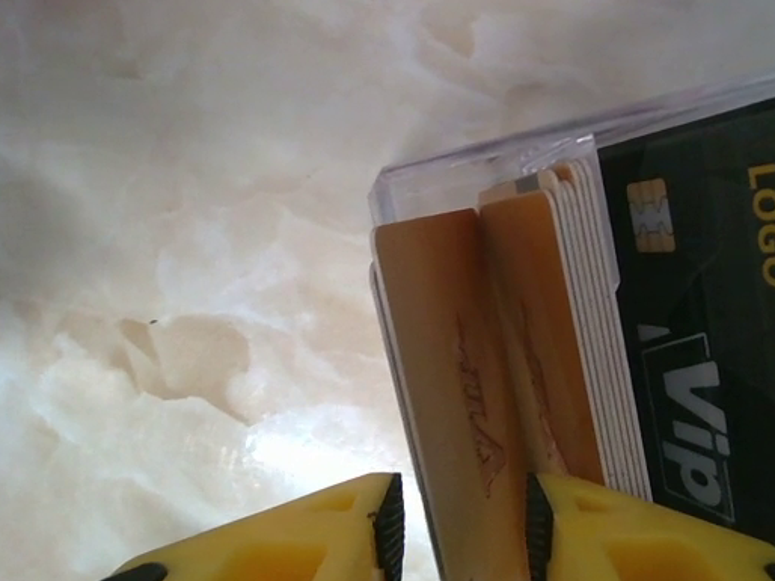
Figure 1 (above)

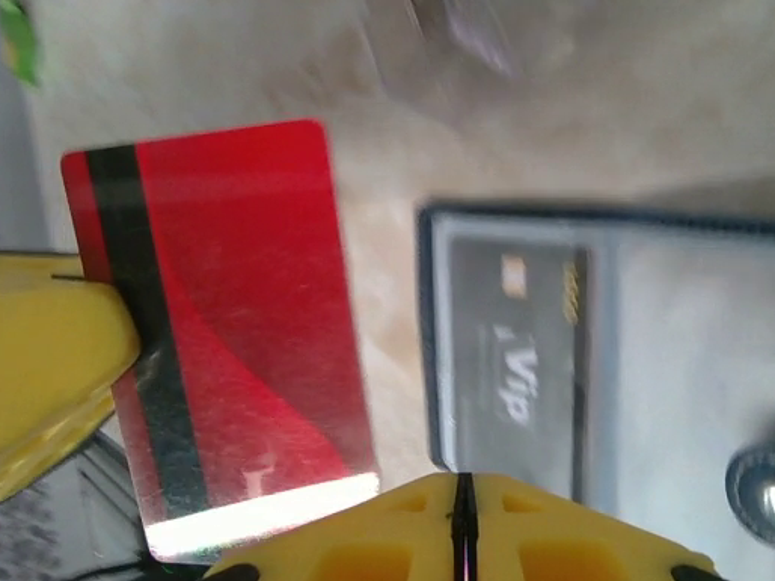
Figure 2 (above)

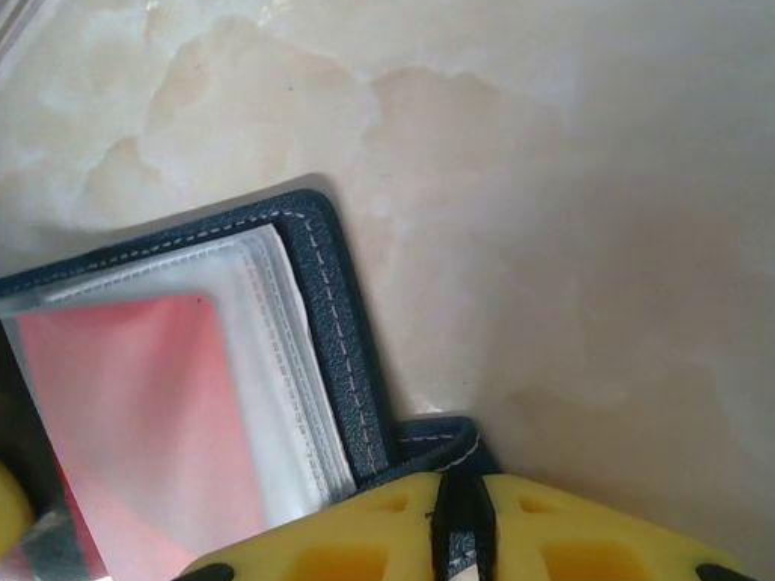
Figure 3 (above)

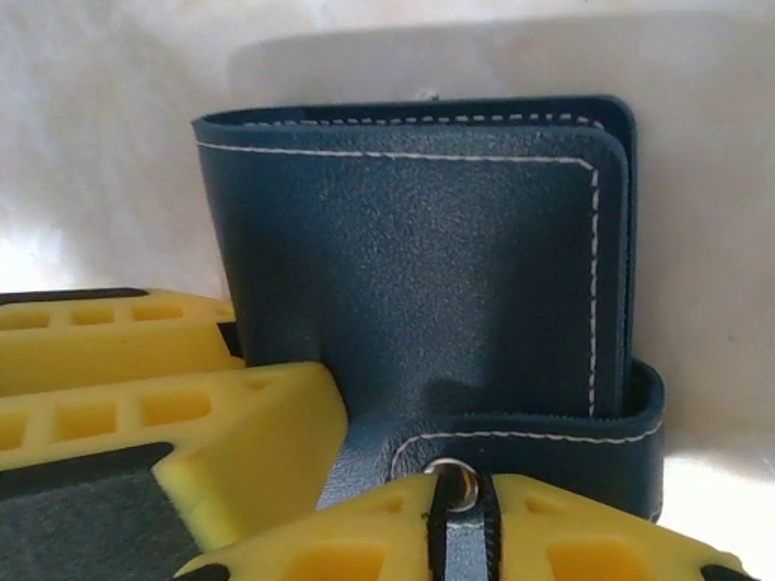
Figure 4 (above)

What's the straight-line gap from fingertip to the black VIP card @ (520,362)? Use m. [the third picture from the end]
About 0.093 m.
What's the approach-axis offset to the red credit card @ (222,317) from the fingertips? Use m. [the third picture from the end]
About 0.026 m.
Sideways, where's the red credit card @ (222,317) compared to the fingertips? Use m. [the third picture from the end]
Left by 0.045 m.
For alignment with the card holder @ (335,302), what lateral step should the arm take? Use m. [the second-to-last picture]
Left by 0.021 m.
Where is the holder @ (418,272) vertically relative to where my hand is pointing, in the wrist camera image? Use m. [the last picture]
Up by 0.034 m.
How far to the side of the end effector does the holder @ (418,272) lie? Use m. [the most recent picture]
Left by 0.007 m.
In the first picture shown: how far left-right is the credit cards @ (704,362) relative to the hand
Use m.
Right by 0.030 m.
